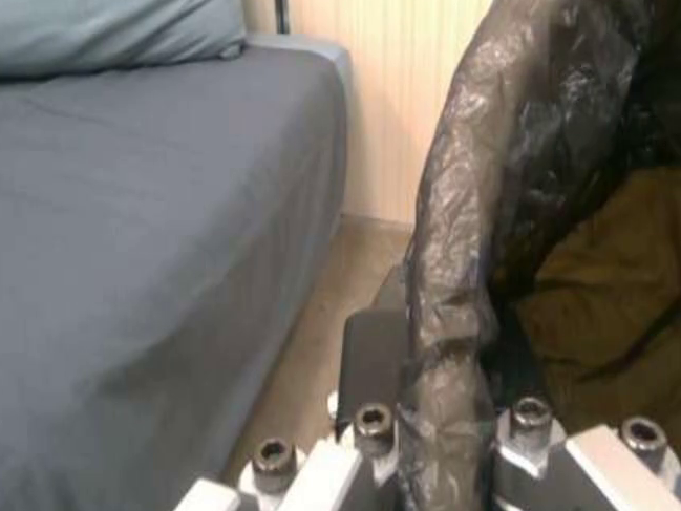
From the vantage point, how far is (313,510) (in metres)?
0.081

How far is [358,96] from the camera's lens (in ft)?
3.237

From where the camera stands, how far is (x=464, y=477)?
0.093 metres

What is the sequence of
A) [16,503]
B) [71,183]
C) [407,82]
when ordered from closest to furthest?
1. [16,503]
2. [71,183]
3. [407,82]

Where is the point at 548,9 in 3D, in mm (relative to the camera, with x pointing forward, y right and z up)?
(123, 51, 45)

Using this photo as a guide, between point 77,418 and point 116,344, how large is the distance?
48 millimetres

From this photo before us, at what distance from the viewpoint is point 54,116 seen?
642mm

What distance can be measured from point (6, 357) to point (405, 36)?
0.745 metres

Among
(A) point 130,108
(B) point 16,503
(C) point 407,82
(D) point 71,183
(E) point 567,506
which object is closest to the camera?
(E) point 567,506

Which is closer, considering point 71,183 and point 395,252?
point 71,183

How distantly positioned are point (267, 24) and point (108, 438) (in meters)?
0.758

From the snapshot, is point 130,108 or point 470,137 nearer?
point 470,137

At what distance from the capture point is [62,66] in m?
0.750

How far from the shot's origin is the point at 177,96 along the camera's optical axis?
2.296 ft

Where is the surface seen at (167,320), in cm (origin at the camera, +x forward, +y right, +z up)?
(39.9, -13.2, -3.8)

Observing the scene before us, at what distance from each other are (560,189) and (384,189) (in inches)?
35.69

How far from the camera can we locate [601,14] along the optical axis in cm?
13.2

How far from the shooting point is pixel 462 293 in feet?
0.339

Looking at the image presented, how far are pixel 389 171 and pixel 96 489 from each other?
782 mm

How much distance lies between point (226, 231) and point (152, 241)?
0.071m

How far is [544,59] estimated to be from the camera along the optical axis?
12.3cm

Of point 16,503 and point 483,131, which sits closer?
point 483,131

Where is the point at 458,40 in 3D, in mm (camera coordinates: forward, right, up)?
(891, 205, 281)
